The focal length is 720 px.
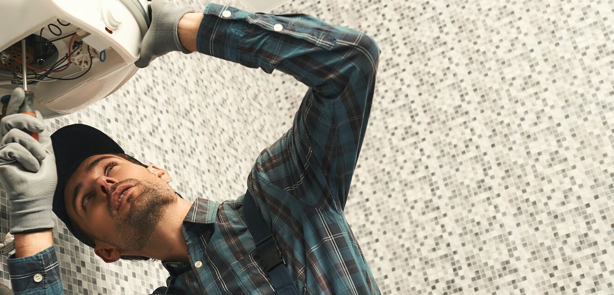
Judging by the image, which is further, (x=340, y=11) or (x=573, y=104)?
(x=340, y=11)

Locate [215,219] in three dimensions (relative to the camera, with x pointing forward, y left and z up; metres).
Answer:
(1.24, 0.16, -0.12)

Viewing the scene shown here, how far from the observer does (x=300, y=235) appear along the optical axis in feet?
3.95

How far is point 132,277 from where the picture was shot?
1.55 metres

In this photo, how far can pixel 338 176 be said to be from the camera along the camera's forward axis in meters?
1.18

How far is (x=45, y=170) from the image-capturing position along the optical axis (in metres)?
1.01

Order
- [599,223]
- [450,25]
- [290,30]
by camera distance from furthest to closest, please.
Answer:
[450,25] > [599,223] > [290,30]

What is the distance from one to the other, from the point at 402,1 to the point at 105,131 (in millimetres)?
1153

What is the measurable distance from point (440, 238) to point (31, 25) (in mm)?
1376

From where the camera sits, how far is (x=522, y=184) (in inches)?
79.4

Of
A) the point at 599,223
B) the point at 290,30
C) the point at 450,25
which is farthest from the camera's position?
the point at 450,25

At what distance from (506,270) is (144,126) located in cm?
103

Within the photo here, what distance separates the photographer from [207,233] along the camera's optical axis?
4.06 feet

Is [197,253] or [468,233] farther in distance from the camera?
[468,233]

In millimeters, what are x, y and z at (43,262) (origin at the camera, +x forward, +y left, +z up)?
(997, 367, -160)

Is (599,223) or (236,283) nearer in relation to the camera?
(236,283)

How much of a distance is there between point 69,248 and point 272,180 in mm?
460

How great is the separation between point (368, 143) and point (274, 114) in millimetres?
390

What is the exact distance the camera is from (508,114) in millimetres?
2095

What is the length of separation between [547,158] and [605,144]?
0.50 ft

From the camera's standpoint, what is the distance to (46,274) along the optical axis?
1002 millimetres

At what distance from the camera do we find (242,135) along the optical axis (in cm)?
226

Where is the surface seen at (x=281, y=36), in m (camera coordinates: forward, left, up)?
(1.09, 0.04, 0.17)
